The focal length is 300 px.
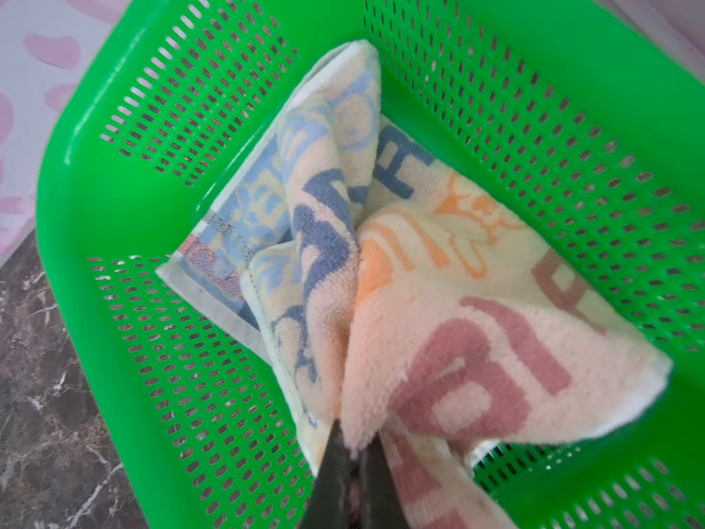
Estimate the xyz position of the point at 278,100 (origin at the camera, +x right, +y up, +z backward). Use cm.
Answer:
(-5.8, 11.9, -23.1)

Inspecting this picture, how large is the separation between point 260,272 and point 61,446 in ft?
1.147

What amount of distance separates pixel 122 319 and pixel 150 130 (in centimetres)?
11.9

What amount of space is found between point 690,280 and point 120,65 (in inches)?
11.56

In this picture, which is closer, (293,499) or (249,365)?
(293,499)

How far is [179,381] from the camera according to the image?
0.179 meters

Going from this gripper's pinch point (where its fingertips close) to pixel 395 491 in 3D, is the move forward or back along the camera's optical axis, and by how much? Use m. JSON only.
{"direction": "back", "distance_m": 0.031}

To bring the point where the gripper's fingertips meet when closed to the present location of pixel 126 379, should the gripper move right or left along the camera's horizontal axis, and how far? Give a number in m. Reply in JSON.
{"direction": "left", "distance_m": 0.123}

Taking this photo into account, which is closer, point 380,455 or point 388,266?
point 380,455

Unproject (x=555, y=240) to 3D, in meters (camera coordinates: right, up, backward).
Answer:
(0.112, 0.012, -0.163)

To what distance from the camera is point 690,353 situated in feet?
0.437

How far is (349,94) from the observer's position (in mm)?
173

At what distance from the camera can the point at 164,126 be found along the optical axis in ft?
0.675

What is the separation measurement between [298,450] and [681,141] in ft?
0.752

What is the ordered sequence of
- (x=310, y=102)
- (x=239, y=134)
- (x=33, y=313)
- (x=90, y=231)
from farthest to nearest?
(x=33, y=313) > (x=239, y=134) > (x=90, y=231) > (x=310, y=102)

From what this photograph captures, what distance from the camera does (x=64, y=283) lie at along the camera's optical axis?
0.175 metres

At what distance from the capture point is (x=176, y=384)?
17.6 cm

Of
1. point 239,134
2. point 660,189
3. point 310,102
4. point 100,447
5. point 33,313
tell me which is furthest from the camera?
point 33,313

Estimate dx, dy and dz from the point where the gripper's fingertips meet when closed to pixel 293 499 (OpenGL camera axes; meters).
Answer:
(-0.034, -0.080, -0.082)

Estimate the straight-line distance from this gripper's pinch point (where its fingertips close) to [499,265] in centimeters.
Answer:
11.2

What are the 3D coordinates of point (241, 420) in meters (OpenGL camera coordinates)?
(-0.071, -0.093, -0.187)

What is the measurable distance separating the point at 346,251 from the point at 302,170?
0.152 ft

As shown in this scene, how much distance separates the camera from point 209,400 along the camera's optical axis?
7.17 inches

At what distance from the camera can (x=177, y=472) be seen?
15.1 centimetres

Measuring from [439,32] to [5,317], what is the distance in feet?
1.794

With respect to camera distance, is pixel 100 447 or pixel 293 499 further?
pixel 100 447

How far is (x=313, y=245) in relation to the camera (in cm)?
11.7
